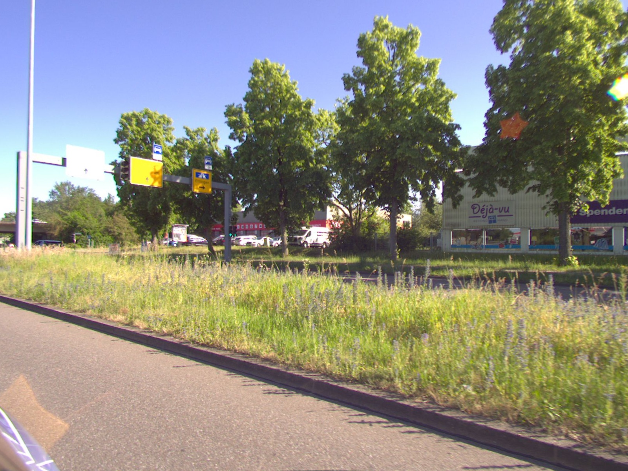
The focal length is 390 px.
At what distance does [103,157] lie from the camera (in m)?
22.9

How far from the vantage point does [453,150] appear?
2539 cm

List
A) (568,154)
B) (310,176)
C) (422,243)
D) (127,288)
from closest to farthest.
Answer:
(127,288), (568,154), (310,176), (422,243)

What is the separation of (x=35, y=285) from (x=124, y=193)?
117 feet

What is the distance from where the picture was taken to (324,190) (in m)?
29.4

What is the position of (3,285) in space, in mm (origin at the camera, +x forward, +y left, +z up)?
(10856, 8430, -1325)

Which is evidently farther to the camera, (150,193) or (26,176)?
(150,193)

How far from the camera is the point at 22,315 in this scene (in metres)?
7.94

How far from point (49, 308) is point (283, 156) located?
83.4 feet

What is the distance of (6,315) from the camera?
7865mm

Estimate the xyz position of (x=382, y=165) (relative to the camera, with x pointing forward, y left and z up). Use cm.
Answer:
(2530, -445, 443)

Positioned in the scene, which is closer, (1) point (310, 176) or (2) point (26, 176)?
(2) point (26, 176)

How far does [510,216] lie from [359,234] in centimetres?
1299

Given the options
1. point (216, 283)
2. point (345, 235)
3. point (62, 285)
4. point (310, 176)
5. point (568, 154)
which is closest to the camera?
point (216, 283)

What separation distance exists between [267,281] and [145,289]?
309 centimetres

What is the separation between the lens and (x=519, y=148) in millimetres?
20637

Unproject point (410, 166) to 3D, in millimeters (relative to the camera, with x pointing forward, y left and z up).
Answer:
(25998, -6477, 4468)

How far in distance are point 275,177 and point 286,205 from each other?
11.4 ft

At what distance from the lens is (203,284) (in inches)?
336

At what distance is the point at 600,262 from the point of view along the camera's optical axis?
23.1m

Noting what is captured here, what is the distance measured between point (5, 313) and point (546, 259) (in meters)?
27.6

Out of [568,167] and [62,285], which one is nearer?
[62,285]

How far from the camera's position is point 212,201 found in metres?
37.9
